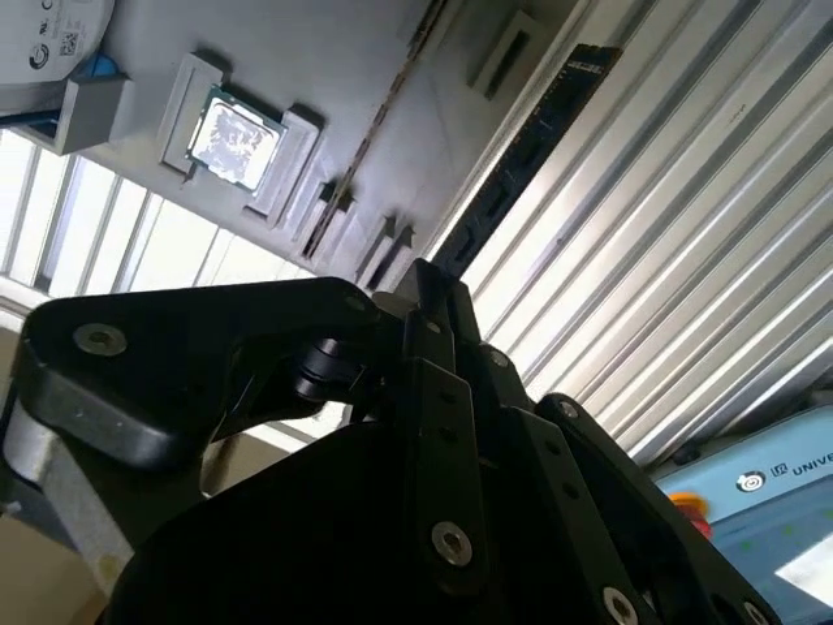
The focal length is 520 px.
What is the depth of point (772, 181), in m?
0.263
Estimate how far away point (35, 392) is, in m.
0.065
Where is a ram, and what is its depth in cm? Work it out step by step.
Position in the image: (529, 137)
Edges: (443, 268), (600, 47)
Size in the image = sqrt((600 - 443)^2 + (268 - 47)^2) = 271 px
Physical size ≈ 7.1 cm
Depth = focal length * physical size / size in the image = 520 * 7.1 / 271 = 13.6 cm
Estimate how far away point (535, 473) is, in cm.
8.1
